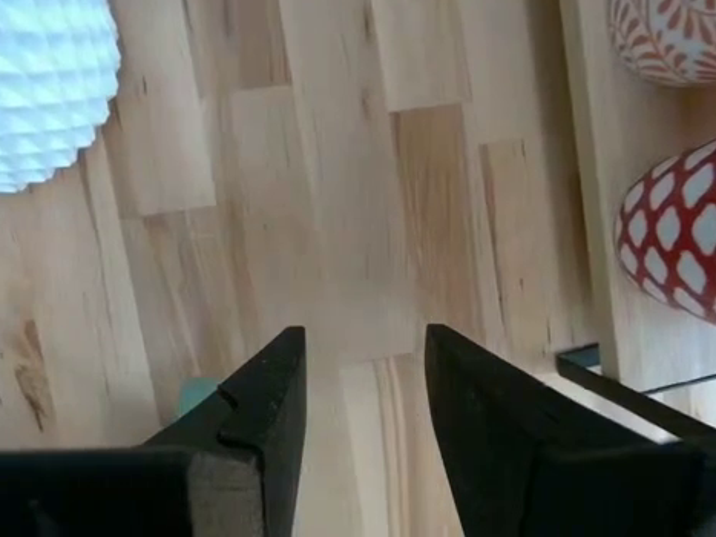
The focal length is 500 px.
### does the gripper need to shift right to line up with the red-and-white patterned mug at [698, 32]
yes

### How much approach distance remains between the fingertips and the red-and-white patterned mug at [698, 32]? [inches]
about 3.5in

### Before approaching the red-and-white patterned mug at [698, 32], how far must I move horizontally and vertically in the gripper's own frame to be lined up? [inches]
right: 4.6in, then up: 2.8in

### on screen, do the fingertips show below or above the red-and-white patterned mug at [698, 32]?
below

